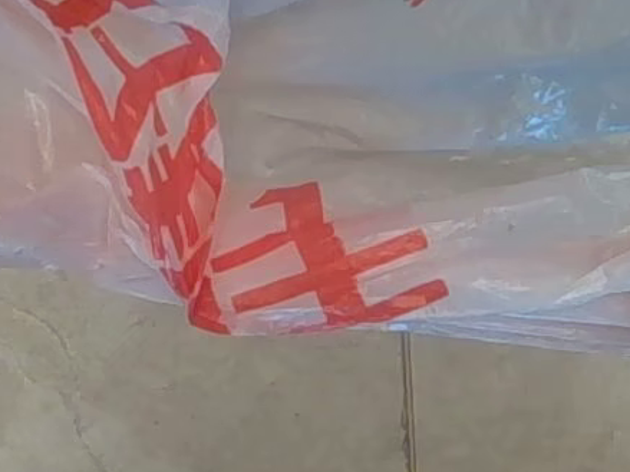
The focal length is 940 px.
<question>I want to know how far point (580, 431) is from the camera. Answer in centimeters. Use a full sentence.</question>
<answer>Along the camera's viewing axis, point (580, 431) is 38.0 cm out.</answer>
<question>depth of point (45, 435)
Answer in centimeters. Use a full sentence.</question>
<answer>From the viewpoint of this photo, point (45, 435) is 37.7 cm away.</answer>
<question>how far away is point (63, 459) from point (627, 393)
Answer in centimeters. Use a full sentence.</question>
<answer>A straight line from point (627, 393) to point (63, 459) would be 23.1 cm long.</answer>
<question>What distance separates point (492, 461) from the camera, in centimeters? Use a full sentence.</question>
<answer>In this image, the depth of point (492, 461) is roughly 38.2 cm.</answer>
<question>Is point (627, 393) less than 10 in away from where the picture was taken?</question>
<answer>No.</answer>
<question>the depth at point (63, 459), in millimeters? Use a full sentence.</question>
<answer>The range from the camera to point (63, 459) is 379 mm.</answer>
